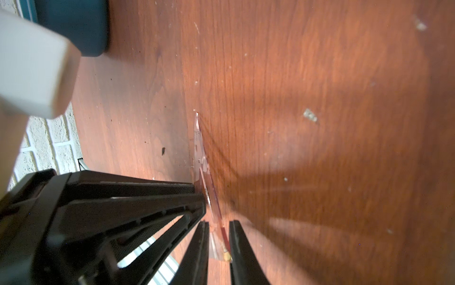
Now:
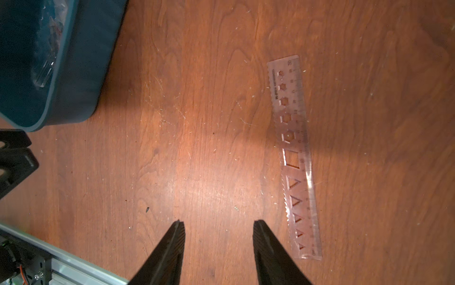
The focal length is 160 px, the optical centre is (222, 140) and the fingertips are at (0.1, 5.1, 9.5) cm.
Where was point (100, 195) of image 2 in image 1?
[129, 141]
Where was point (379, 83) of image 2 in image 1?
out of view
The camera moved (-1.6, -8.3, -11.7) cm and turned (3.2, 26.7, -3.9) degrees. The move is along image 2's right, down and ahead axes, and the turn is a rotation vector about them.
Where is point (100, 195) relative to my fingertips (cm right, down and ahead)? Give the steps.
Same point in image 1: (129, 141)
Lens distortion: small
Corrected for the turn = (129, 141) rotated by (-3.2, -26.7, 3.9) degrees = (-23, 140)
Parallax in x = -23 - 100 = -123 px
Pixels from centre = -23 - 222 = -245 px
Depth = (focal length * move right - pixels from centre * move ahead) / parallax = (160 * (-1.6) - (-245) * (-11.7)) / (-123) = (-256 - 2866.5) / (-123) = -3122.5 / (-123) = 25.4 cm
Right of the camera: about -19.3 cm
Down from the camera: about 8.2 cm
Offset = (right, down, depth) - fingertips = (-19.3, 8.2, 25.4) - (0.1, 5.1, 9.5) = (-19.4, 3.1, 15.9) cm
Would closing now pinch that exact spot? no
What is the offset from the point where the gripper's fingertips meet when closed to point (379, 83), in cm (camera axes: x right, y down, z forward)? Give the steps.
Same point in image 1: out of view, so can't triangulate
Depth: about 15.1 cm
Right of the camera: about 15.0 cm
Down from the camera: about -5.0 cm
Offset = (right, down, depth) - fingertips = (15.0, -5.0, 15.1) - (0.1, 5.1, 9.5) = (14.9, -10.1, 5.6) cm
Would closing now pinch that exact spot? no
